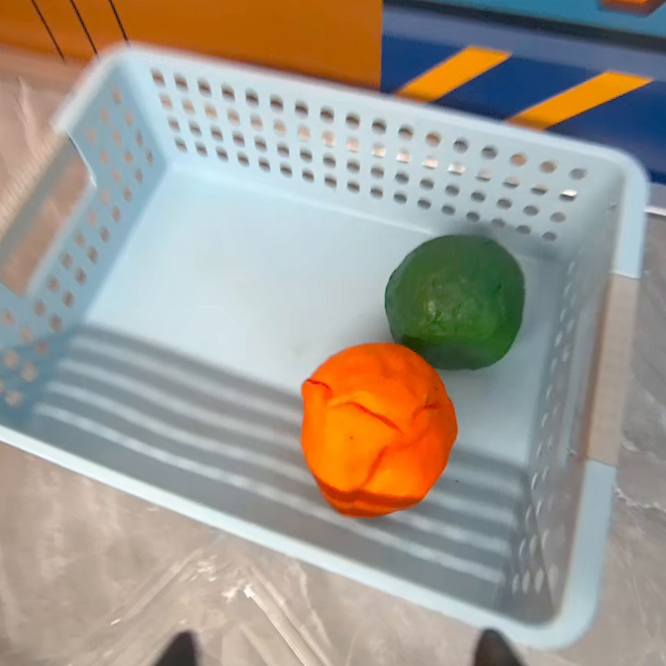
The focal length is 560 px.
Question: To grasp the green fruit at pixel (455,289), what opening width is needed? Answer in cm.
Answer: 6.9

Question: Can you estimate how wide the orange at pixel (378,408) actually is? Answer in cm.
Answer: 6.7

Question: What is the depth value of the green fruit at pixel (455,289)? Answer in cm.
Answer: 26.9

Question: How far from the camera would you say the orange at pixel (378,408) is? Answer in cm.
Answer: 23.5

